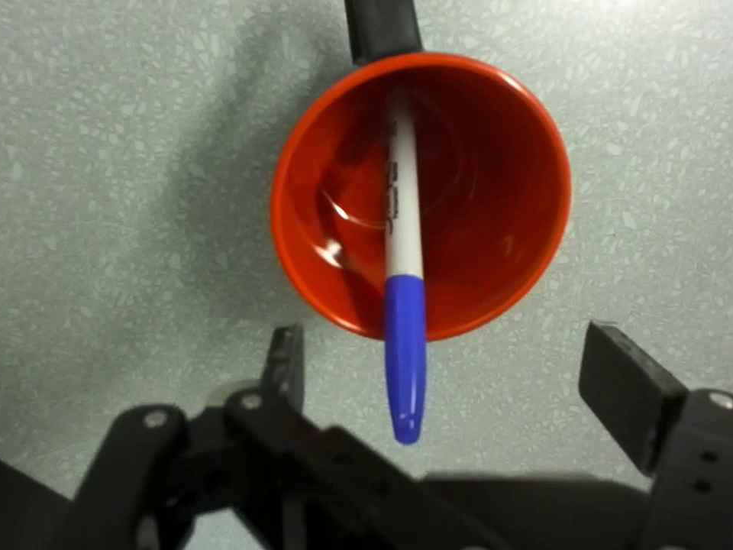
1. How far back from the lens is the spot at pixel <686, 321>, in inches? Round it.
12 in.
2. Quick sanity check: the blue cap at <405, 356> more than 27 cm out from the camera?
No.
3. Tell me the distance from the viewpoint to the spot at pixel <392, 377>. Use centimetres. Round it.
18 cm.
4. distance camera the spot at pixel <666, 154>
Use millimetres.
258 mm.
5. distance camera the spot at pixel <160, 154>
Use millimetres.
240 mm.
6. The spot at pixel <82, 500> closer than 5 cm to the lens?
No.
